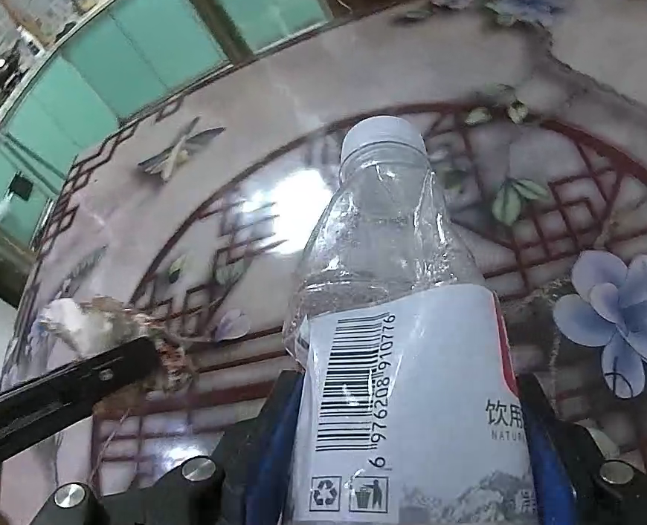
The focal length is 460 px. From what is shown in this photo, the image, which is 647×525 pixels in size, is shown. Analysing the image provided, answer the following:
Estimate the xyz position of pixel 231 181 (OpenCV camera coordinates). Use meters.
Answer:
(-0.082, -0.071, 0.397)

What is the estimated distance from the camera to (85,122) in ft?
7.958

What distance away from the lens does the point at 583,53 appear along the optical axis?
295mm

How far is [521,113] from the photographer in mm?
289

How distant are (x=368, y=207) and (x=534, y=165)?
0.175 metres

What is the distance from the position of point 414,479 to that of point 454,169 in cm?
24.0

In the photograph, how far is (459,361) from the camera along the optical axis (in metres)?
0.098

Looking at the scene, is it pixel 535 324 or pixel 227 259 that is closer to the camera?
pixel 535 324

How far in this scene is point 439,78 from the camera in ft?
1.146

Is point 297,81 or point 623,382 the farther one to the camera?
point 297,81

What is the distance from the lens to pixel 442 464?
8.5 cm

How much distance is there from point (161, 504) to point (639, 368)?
0.666 feet

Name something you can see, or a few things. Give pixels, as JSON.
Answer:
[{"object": "empty clear plastic bottle", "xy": [395, 431]}, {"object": "paper wad", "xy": [105, 327]}]

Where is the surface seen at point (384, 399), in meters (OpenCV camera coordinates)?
(0.013, 0.030, 0.097)

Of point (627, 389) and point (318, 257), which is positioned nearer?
point (318, 257)

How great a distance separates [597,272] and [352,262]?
0.153 metres

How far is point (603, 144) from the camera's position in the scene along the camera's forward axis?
0.244m

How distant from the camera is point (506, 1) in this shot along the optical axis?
38.0 centimetres
